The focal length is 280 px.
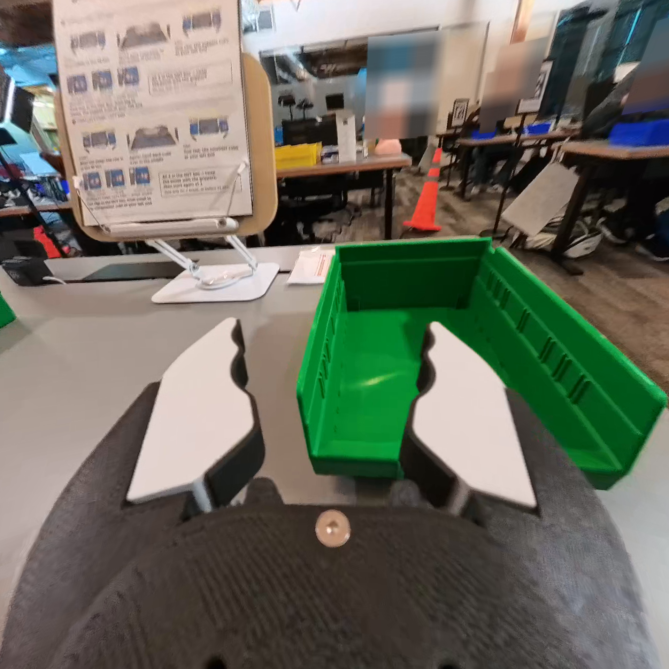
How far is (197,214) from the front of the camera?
421mm

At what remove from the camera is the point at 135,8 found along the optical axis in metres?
0.393

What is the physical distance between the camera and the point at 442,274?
40.5 centimetres

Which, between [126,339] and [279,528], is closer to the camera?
[279,528]

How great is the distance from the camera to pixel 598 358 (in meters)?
0.198

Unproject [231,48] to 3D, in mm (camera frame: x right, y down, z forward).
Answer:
(-139, -386, 380)

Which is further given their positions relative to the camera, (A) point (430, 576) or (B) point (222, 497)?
(B) point (222, 497)

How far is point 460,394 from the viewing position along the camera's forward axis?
0.085m

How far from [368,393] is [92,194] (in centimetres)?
51.9

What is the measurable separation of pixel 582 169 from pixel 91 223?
265.0cm

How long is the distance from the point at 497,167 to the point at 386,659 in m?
5.314

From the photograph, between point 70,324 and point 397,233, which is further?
point 397,233

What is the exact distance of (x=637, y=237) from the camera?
2182mm

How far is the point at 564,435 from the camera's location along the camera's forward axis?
8.72 inches

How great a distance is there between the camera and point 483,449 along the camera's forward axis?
0.227ft

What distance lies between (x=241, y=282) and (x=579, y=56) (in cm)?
701.0

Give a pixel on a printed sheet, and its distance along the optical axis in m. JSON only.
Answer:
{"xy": [155, 108], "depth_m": 0.403}

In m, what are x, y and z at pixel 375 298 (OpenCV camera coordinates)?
(0.063, -0.056, 0.435)
